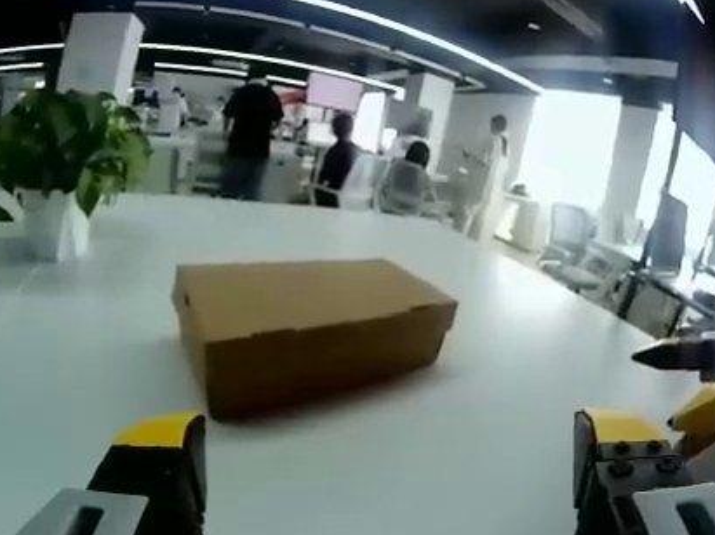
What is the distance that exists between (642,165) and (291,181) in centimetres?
433.3

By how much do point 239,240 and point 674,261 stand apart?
1276mm

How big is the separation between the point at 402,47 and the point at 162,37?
13.682ft

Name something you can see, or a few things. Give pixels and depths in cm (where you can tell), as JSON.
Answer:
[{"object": "brown cardboard shoe box", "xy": [312, 329], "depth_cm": 32.3}, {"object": "potted green plant", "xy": [56, 155]}, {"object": "big white table", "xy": [13, 363]}]

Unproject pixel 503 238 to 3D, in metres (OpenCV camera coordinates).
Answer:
(2.007, -0.391, 4.771)

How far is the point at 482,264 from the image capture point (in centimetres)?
96.6

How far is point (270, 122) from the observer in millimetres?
2794

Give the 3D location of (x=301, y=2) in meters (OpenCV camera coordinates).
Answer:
(-0.825, -3.472, 3.892)

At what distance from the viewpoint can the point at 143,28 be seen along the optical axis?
13.948ft

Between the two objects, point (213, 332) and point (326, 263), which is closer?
point (213, 332)

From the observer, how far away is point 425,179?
318.8cm

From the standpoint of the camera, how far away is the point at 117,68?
3.826 meters

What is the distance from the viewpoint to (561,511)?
0.774 feet

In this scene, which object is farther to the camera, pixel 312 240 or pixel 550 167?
pixel 550 167

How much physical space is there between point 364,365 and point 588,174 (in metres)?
5.162

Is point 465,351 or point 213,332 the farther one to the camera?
point 465,351

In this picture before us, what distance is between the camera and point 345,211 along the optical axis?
129.3 centimetres

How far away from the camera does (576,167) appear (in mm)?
4385
